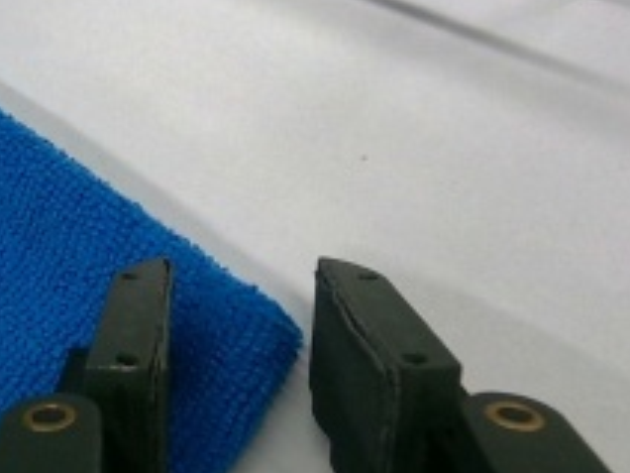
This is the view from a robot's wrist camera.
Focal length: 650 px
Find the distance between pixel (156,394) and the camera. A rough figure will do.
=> roughly 0.07m
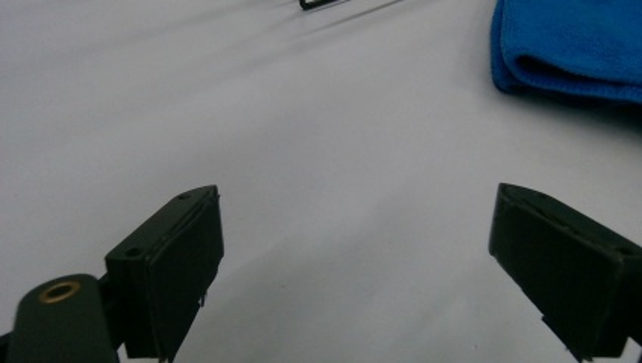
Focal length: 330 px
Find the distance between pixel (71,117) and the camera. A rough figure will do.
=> roughly 0.17m
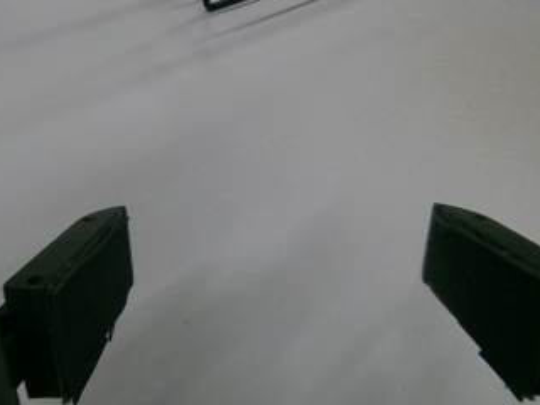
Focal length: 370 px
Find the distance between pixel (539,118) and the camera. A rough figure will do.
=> roughly 0.21m
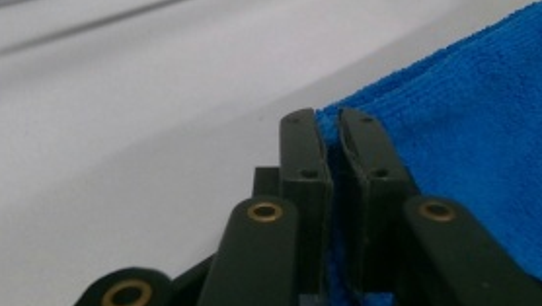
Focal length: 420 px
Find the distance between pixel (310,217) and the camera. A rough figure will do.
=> roughly 0.08m
